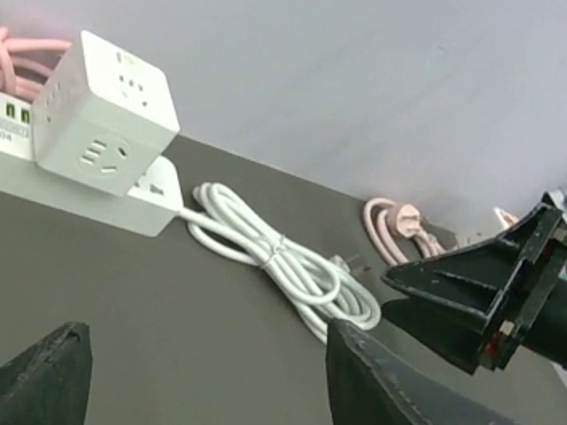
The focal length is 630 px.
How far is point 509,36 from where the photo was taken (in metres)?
0.584

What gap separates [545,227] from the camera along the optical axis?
454 mm

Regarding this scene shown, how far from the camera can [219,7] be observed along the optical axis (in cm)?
44.9

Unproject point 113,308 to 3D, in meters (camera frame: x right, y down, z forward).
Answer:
(-0.100, 0.056, 0.358)

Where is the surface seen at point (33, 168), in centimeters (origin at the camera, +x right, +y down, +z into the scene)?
(-14.2, -2.6, 34.4)

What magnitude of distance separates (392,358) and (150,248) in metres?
0.315

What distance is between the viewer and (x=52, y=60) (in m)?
0.417

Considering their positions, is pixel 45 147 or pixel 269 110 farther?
pixel 269 110

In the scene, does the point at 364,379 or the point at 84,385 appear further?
the point at 84,385

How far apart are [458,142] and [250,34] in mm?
306

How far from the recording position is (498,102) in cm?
66.2

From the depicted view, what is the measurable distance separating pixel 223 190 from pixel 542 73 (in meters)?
0.357

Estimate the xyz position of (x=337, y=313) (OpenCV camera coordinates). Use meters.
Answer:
(0.041, 0.078, 0.492)

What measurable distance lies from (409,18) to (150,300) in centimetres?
30.8

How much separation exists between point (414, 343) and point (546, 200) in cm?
17.0

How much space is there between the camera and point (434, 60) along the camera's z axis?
1.890ft

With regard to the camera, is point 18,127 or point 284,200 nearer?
point 18,127

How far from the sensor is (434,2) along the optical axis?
1.700 ft

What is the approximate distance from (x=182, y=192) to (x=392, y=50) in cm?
21.5

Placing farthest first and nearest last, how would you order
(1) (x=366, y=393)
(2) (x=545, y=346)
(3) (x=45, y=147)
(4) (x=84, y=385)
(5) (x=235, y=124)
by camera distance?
(5) (x=235, y=124) > (2) (x=545, y=346) > (3) (x=45, y=147) > (4) (x=84, y=385) > (1) (x=366, y=393)

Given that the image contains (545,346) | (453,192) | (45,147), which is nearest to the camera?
(45,147)

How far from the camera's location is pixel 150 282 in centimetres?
39.4

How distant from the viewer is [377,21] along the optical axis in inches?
20.24
